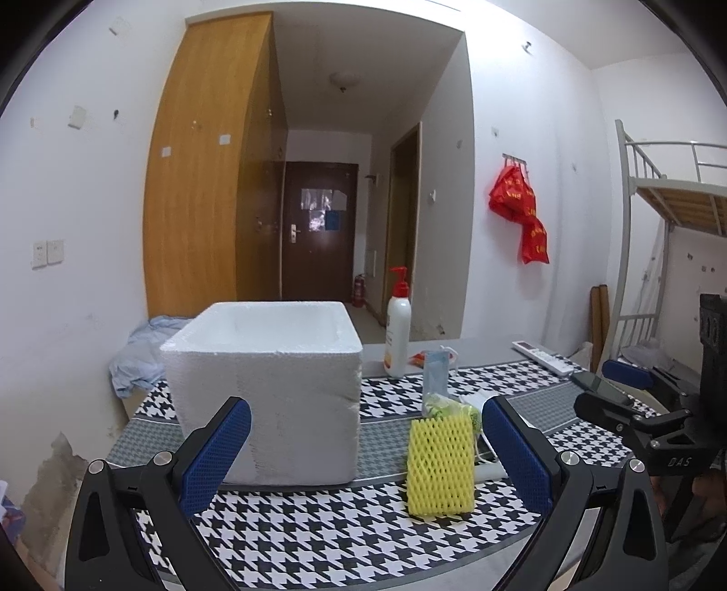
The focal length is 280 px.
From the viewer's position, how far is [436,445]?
270 mm

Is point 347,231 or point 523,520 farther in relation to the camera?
point 347,231

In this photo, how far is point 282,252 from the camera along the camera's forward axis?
373.4cm

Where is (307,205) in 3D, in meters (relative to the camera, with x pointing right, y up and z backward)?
(-0.805, 1.539, -3.627)

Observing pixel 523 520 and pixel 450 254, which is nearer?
pixel 523 520

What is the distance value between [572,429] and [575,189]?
203.2 centimetres

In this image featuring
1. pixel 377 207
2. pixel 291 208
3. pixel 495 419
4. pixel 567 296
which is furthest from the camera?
pixel 291 208

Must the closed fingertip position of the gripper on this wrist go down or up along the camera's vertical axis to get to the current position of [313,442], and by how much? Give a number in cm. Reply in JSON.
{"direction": "down", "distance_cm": 8.2}

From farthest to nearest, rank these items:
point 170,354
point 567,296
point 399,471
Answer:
point 567,296, point 399,471, point 170,354

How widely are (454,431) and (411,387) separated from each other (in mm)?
201

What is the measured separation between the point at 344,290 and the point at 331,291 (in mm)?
181

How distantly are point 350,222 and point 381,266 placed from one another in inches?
41.92

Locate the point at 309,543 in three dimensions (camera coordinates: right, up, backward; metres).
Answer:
(-0.050, -0.204, -0.187)

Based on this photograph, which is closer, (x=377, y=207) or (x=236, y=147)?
(x=236, y=147)

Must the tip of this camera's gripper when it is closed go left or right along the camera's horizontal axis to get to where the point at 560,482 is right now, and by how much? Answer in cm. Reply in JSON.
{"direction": "right", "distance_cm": 5.8}

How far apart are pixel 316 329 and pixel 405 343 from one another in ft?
0.610

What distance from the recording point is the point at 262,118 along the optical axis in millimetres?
1492

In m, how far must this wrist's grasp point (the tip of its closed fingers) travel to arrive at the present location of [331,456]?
0.158

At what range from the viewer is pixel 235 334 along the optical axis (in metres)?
0.349

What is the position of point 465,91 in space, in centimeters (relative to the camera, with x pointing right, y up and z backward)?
(62.8, 140.9, -124.3)

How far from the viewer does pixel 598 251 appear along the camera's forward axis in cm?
168.6

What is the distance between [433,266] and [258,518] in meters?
1.910

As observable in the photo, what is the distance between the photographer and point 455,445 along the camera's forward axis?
0.867 ft

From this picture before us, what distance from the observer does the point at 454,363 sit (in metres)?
0.573

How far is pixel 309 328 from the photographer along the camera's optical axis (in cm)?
36.6

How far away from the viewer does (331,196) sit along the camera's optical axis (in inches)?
143.90

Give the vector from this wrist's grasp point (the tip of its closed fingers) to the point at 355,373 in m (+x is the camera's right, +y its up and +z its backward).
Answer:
(-0.008, -0.013, -0.097)
